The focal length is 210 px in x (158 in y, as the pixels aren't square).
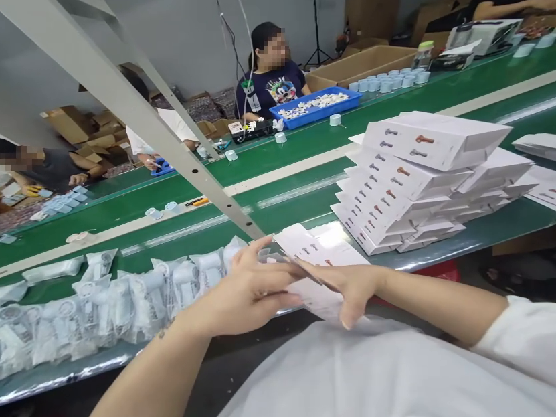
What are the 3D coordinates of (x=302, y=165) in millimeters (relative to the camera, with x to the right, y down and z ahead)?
(96, -243, 895)

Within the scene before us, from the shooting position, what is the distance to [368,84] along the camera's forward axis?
127.2 cm

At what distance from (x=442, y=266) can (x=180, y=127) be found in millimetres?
1589

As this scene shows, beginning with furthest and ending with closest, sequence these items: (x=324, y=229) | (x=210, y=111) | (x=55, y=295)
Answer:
1. (x=210, y=111)
2. (x=55, y=295)
3. (x=324, y=229)

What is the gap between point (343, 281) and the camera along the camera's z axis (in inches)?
12.11

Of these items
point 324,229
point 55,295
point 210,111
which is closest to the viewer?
point 324,229

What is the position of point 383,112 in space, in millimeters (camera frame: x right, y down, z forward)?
(638, -792, 1348)

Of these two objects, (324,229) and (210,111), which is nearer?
(324,229)

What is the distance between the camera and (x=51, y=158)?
121.2cm

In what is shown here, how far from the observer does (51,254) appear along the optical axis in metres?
0.897

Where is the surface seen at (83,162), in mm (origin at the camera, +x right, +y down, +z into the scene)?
(-1438, -457, 1363)

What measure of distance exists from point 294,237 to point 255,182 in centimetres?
38.5

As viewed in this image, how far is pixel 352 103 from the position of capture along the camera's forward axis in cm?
116.7

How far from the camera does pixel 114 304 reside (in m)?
0.605

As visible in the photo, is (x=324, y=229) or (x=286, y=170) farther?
(x=286, y=170)

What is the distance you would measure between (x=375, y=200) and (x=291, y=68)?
1.380 metres

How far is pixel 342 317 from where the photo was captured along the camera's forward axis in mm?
252

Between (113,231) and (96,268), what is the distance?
0.770 ft

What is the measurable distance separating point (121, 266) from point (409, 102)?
194.5 cm

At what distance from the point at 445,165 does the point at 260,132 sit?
1005mm

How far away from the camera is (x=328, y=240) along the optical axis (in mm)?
698

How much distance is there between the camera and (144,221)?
941mm
